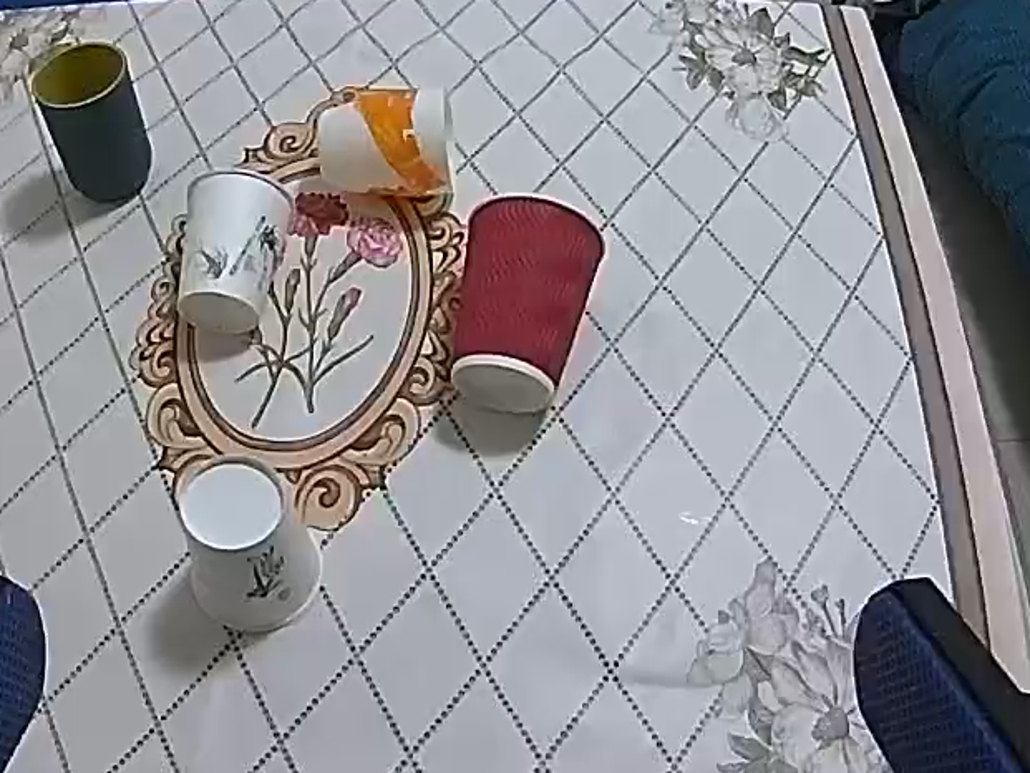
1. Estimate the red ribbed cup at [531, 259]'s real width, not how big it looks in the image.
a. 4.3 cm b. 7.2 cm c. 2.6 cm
b
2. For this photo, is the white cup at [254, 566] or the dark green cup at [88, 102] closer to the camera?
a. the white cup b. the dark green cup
a
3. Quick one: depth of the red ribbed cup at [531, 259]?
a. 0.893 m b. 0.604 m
b
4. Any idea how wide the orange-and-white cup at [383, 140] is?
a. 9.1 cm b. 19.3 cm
a
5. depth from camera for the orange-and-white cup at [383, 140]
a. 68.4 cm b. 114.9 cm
a
